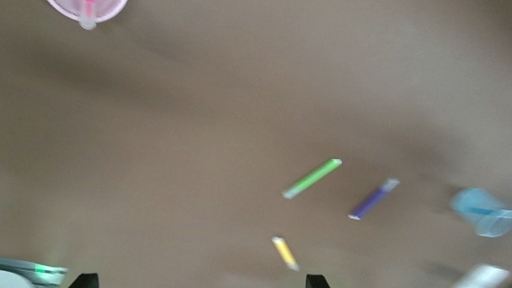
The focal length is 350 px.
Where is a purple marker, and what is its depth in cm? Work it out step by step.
Location: (388, 186)
Endpoints: (352, 218), (395, 178)
Size in the image = √((395 - 352)² + (218 - 178)²) = 59 px
Actual size ≈ 13.7 cm
Distance = focal length · actual size / size in the image = 350 · 13.7 / 59 = 81.3 cm
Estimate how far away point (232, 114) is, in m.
0.602
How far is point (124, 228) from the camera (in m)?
0.675
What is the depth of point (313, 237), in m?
0.844
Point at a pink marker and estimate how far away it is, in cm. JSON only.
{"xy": [88, 22], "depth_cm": 37.1}
